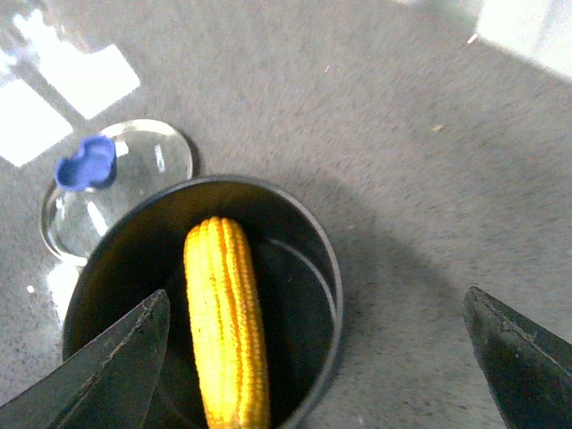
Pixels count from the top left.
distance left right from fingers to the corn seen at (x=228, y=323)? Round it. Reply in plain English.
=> The side-to-side move that centers the gripper on the corn seen at (x=228, y=323) is 2 in left.
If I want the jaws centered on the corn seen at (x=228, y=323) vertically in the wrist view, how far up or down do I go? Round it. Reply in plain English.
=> The gripper-frame vertical offset from the gripper line to the corn seen at (x=228, y=323) comes out to 4 in down.
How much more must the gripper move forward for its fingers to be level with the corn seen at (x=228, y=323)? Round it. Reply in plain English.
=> Moving straight along its axis, the tool tip reaches the level of the corn seen at (x=228, y=323) after 4 in.
